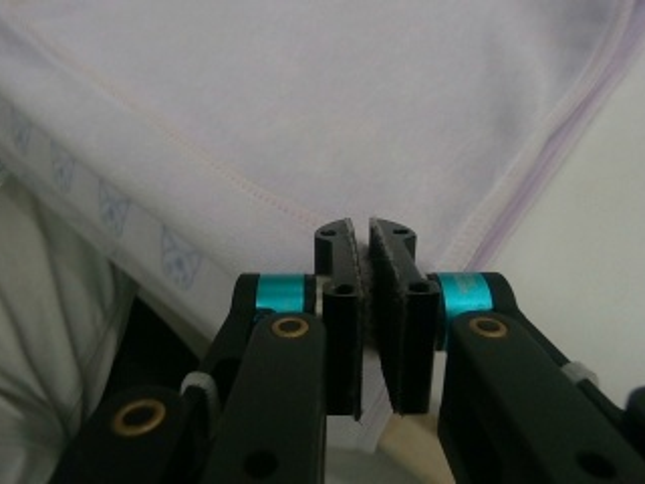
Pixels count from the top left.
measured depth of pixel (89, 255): 35 centimeters
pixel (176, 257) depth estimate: 17 centimeters
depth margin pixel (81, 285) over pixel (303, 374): 29 centimeters
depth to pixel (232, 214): 16 centimeters
